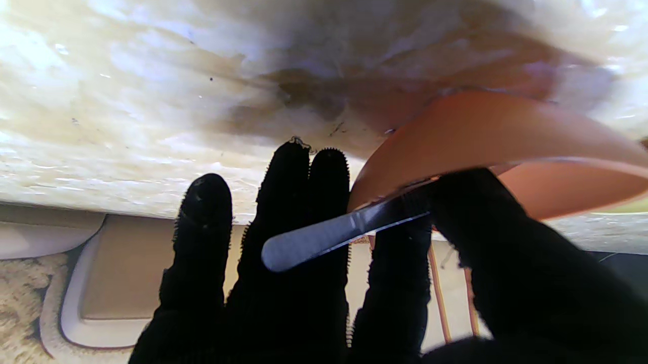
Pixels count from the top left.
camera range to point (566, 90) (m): 0.100
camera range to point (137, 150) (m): 0.155
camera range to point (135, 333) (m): 0.264
